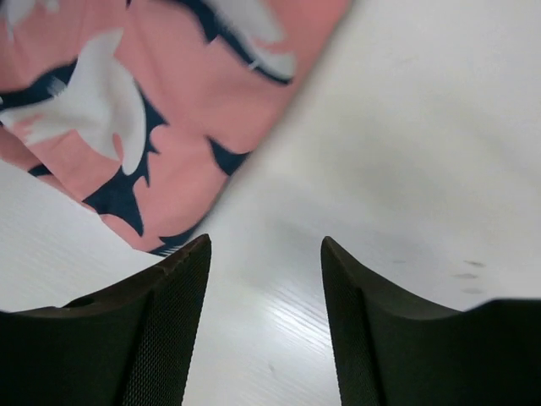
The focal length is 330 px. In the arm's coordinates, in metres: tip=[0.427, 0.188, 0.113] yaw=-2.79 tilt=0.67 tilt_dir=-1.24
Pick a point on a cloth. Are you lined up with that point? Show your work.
Cloth: at (136, 101)
Going straight down, the gripper lands at: (268, 201)
Error right in the image ≈ -0.082 m
Error up in the image ≈ 0.069 m
Image right, in the arm's axes = (cos(yaw), sin(yaw)) = (cos(-2.79), sin(-2.79)) = (-0.939, -0.344)
Image up, in the arm's axes = (-sin(yaw), cos(yaw)) = (0.344, -0.939)
Move = error right × image right + error up × image up = -0.082 × (-0.939, -0.344) + 0.069 × (0.344, -0.939) = (0.101, -0.037) m
Goal = tip + move = (0.427, 0.188) + (0.101, -0.037) = (0.528, 0.151) m
Length of the move = √(0.101² + (-0.037)²) = 0.108 m
Lined up (within 0.02 m)? 0.108 ≥ 0.02, so no
